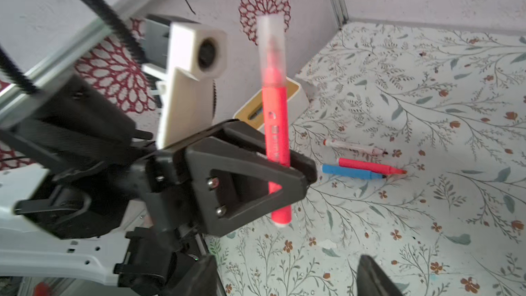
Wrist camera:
If the picture were mirrored vertically, on which side of the blue pen at (363,174) would the pink pen at (269,22) show up, right or left?
left
Starting your eye at the pink pen at (269,22) in the image and moving it to the white pen at (374,151), does your gaze move right or left?
right
A laser rangefinder at the camera fires one pulse that strikes both the pink pen at (269,22) and the blue pen at (363,174). Does the reflection off the pink pen at (269,22) come back later?
no
If your eyes travel up the frame, which of the pink pen at (269,22) or the blue pen at (363,174) is the final one they meet?
the pink pen
If the pink pen at (269,22) and the white pen at (374,151) were towed in a line straight toward the camera, would the white pen at (374,151) be in front?
no
